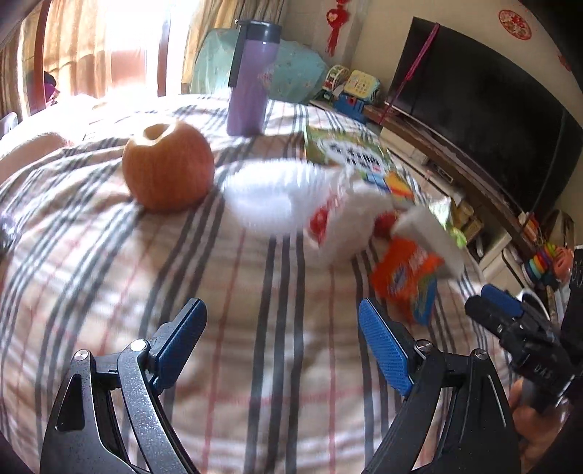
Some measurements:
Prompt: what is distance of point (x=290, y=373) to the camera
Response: 124 mm.

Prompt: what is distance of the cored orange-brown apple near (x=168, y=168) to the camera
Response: 161 mm.

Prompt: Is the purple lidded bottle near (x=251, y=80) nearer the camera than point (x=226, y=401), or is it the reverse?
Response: Point (x=226, y=401).

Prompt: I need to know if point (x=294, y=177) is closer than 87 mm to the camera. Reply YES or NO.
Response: NO.

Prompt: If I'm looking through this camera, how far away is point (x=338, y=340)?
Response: 146 mm.

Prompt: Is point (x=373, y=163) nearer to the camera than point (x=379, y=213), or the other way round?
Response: Point (x=379, y=213).

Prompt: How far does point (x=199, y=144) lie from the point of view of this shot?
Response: 180 mm.

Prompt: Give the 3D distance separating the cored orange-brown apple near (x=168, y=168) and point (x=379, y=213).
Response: 177 mm.

